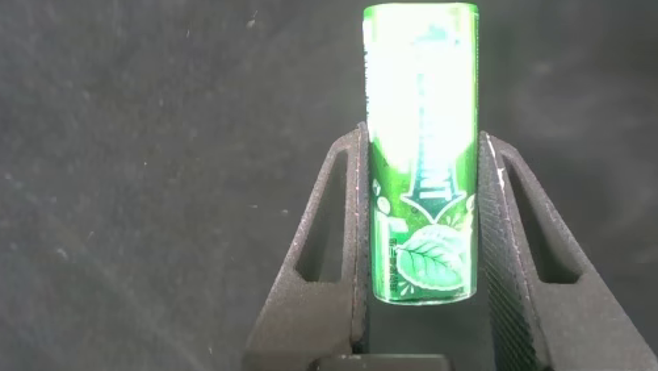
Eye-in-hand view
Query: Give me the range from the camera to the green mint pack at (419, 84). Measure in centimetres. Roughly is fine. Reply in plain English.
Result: In this image, the depth of the green mint pack at (419, 84) is roughly 10cm.
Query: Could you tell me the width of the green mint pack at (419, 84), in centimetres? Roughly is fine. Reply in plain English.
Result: The true width of the green mint pack at (419, 84) is 3cm.
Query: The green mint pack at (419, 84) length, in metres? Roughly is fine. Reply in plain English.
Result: Taking its longest dimension, the green mint pack at (419, 84) measures about 0.08m.
